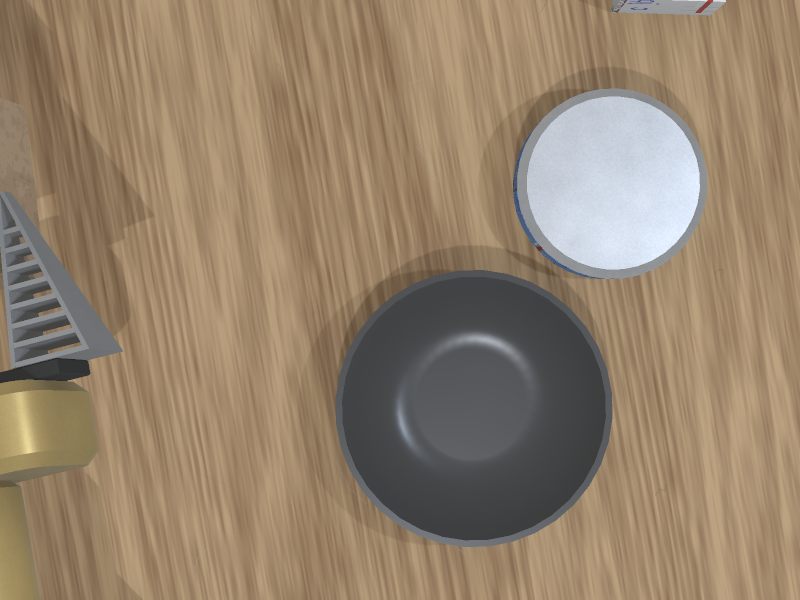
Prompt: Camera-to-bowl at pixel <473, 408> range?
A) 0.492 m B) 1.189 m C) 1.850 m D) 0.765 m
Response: D)

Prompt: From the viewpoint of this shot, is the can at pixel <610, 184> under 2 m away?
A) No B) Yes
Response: B)

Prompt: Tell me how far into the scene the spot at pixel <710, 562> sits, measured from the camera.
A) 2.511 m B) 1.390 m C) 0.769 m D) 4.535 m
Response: C)

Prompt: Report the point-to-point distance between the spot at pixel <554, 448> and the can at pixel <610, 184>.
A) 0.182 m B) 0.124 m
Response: B)

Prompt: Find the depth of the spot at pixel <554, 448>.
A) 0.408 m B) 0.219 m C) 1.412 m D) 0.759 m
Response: D)

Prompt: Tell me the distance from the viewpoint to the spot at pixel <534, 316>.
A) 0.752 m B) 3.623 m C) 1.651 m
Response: A)

